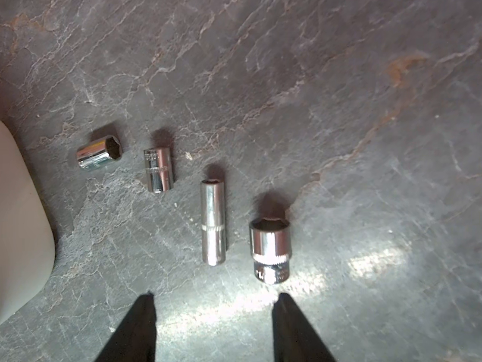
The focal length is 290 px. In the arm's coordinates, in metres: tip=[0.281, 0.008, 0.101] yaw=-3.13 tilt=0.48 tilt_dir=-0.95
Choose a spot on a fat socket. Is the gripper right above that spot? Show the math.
Fat socket: at (269, 250)
Spot straight below the gripper: (249, 232)
Gap right in the image ≈ 0.012 m
Gap up in the image ≈ -0.006 m
Image right, in the arm's axes = (cos(yaw), sin(yaw)) = (cos(-3.13), sin(-3.13)) = (-1.000, -0.012)
Image up, in the arm's axes = (-sin(yaw), cos(yaw)) = (0.012, -1.000)
Move = gap right · image right + gap up · image up = 0.012 · (-1.000, -0.012) + (-0.006) · (0.012, -1.000) = (-0.012, 0.006) m
Goal = tip + move = (0.281, 0.008) + (-0.012, 0.006) = (0.269, 0.014) m
Distance to move = √((-0.012)² + 0.006²) = 0.013 m
Lined up (within 0.02 m)? 0.013 < 0.02, so yes
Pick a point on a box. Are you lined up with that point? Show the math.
Box: at (3, 181)
Spot straight below the gripper: (249, 232)
Gap right in the image ≈ -0.163 m
Gap up in the image ≈ 0.022 m
Image right, in the arm's axes = (cos(yaw), sin(yaw)) = (cos(-3.13), sin(-3.13)) = (-1.000, -0.012)
Image up, in the arm's axes = (-sin(yaw), cos(yaw)) = (0.012, -1.000)
Move = gap right · image right + gap up · image up = -0.163 · (-1.000, -0.012) + 0.022 · (0.012, -1.000) = (0.163, -0.020) m
Goal = tip + move = (0.281, 0.008) + (0.163, -0.020) = (0.444, -0.012) m
Distance to move = √(0.163² + (-0.020)²) = 0.164 m
Lined up (within 0.02 m)? 0.164 ≥ 0.02, so no
